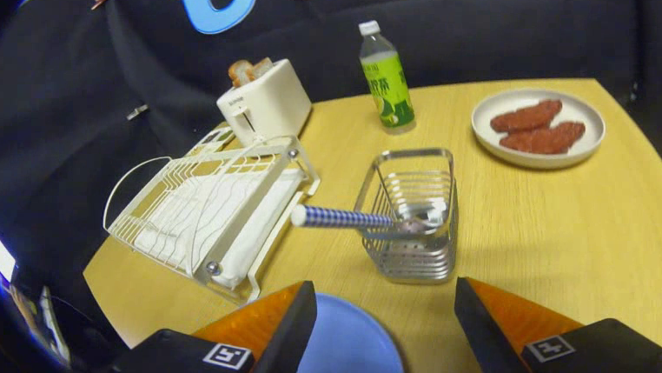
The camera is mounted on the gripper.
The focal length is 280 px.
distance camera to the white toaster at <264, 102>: 48 cm
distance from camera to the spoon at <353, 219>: 21 cm
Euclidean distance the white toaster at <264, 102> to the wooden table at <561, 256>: 51 cm
